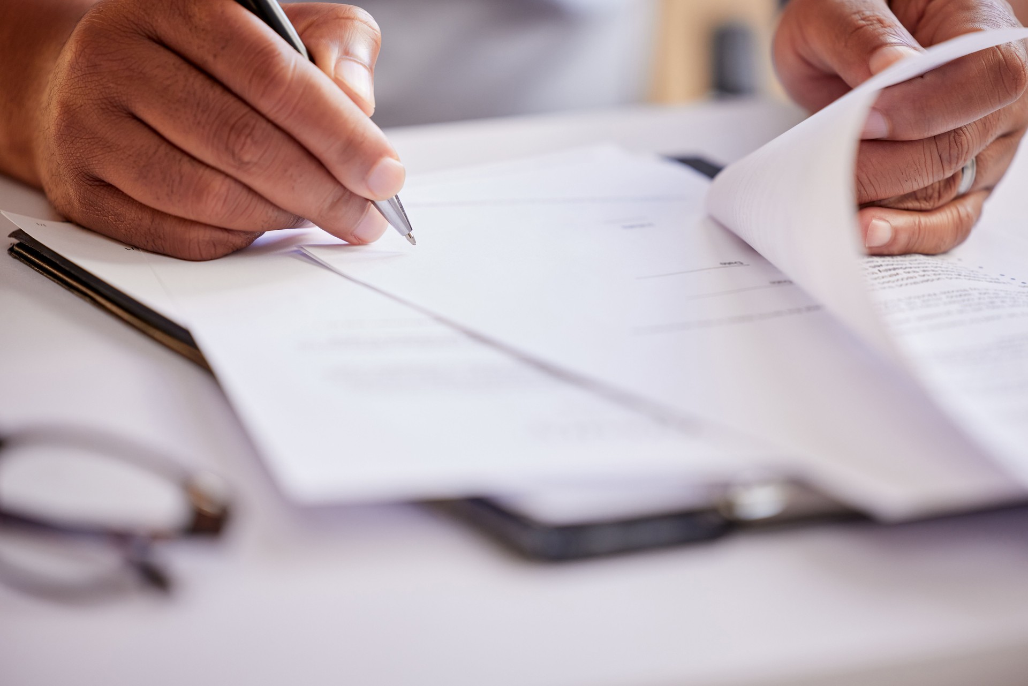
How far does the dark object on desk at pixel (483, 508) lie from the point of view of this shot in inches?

approx. 10.8 inches

